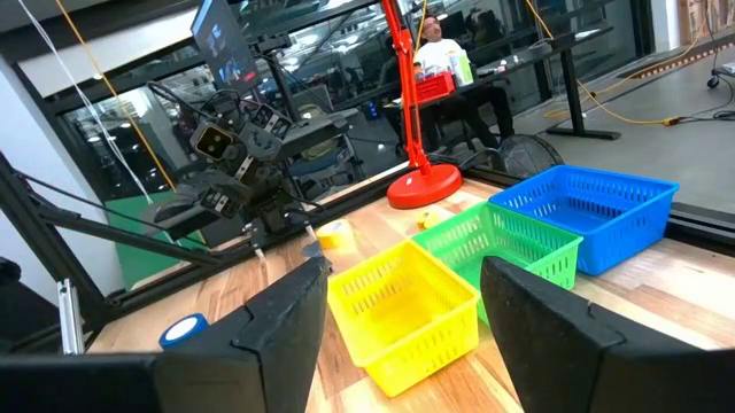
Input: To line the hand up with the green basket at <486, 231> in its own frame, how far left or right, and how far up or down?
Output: Right 12.7 cm / down 13.3 cm.
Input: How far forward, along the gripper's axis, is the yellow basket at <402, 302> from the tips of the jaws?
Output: 26.4 cm.
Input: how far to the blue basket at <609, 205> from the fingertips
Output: 39.5 cm.
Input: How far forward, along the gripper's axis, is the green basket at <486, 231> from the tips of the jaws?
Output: 32.5 cm.
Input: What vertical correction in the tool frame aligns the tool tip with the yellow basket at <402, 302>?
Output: Down 19.4 cm.
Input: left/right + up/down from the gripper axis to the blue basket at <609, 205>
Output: Right 25.1 cm / down 8.8 cm.
